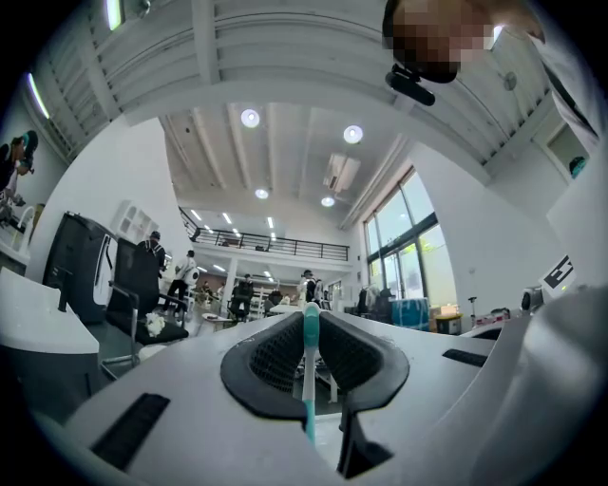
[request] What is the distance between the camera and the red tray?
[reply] I can't see the red tray here.
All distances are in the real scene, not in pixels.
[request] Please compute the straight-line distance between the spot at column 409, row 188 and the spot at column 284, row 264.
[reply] 5.13 m
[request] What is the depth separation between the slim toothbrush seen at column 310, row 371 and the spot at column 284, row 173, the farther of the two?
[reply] 5.57 m
